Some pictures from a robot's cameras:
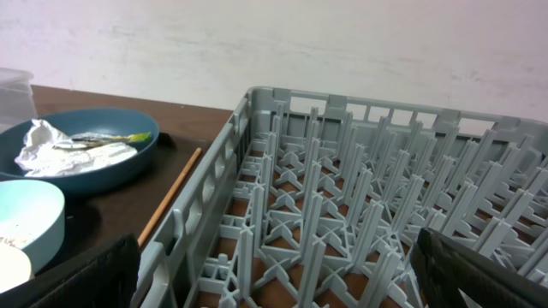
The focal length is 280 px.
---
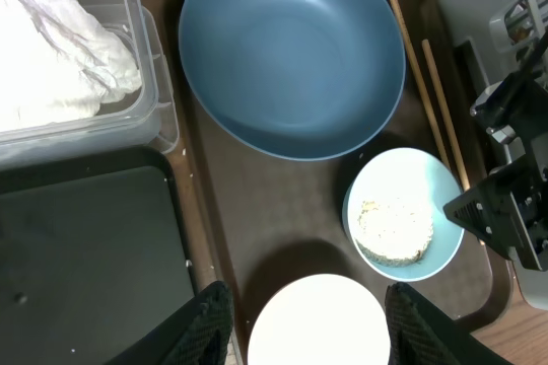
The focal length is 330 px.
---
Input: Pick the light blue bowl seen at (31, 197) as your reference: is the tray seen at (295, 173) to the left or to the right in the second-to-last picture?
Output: right
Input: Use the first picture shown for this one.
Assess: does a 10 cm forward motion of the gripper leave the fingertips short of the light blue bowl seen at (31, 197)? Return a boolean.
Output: True
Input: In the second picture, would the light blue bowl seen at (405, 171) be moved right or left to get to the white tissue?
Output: left
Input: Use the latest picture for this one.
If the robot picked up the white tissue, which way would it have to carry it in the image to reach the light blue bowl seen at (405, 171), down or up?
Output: down
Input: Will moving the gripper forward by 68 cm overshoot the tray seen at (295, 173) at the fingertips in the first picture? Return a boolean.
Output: True
